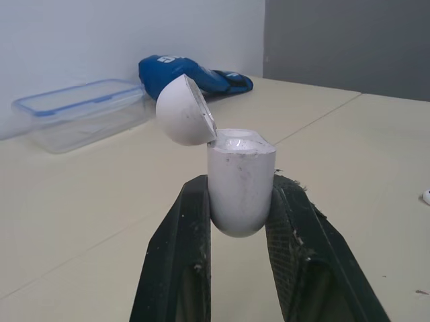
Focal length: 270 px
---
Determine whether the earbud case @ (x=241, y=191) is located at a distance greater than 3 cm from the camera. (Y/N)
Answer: Y
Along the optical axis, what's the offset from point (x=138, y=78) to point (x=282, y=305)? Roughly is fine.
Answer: -56 cm
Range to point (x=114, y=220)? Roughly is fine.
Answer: 26 cm
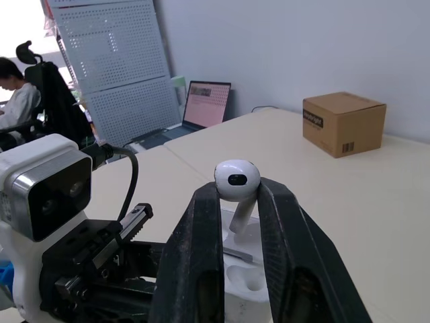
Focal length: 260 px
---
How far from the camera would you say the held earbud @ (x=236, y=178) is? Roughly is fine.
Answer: 9 cm
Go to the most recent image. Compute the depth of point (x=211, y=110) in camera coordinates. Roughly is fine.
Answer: 101 cm
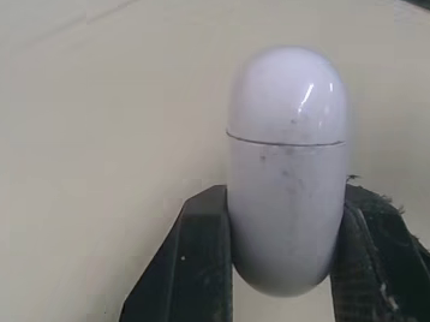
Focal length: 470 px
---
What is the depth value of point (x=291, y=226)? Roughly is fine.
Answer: 7 cm
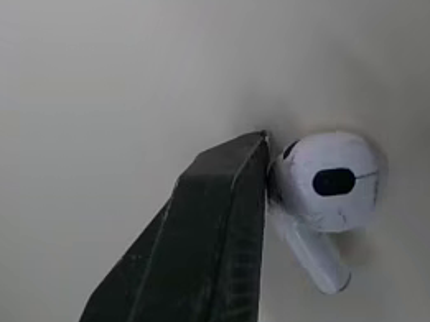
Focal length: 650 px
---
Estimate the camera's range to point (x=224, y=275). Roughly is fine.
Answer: 7 cm
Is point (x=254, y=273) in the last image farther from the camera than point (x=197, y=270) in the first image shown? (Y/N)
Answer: Y
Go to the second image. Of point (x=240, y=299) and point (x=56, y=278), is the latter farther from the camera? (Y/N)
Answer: Y
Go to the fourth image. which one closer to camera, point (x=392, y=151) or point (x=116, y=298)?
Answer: Point (x=116, y=298)
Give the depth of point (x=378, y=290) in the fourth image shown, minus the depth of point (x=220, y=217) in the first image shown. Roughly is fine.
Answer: 3 cm
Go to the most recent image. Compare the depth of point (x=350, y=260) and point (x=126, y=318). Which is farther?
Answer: Point (x=350, y=260)
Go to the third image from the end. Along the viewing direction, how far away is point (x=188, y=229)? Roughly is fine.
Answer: 7 cm
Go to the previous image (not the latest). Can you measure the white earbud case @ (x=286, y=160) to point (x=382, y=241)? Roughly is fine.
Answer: 2 cm
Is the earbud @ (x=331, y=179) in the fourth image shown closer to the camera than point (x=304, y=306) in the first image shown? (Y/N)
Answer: N
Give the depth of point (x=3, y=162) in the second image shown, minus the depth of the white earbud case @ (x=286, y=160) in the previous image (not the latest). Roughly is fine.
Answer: 5 cm
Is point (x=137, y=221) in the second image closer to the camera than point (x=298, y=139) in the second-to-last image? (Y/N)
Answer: N
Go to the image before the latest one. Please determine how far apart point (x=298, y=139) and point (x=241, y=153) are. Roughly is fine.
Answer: 1 cm
